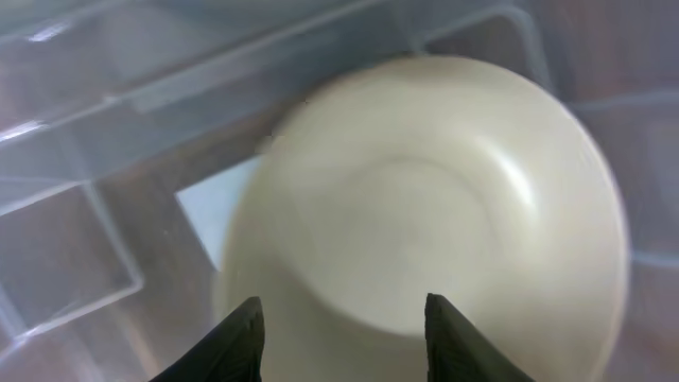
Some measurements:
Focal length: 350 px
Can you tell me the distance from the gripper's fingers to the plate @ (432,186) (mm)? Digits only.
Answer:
143
